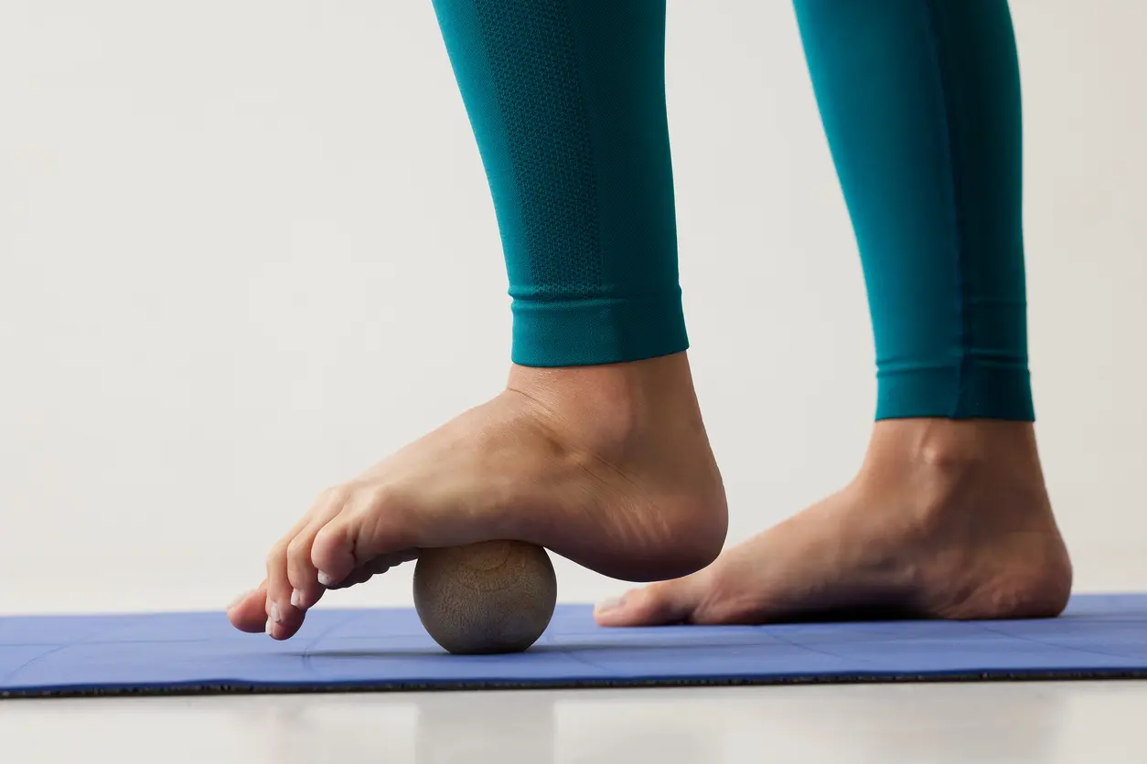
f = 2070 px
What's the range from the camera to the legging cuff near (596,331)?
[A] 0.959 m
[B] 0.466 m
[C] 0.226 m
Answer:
[A] 0.959 m
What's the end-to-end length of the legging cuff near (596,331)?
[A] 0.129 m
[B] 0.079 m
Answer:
[B] 0.079 m
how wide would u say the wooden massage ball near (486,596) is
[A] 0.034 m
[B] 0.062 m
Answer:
[B] 0.062 m
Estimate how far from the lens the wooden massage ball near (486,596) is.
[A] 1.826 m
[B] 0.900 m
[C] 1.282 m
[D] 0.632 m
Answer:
[B] 0.900 m
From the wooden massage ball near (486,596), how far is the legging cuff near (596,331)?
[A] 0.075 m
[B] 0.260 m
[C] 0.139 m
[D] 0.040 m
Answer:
[C] 0.139 m
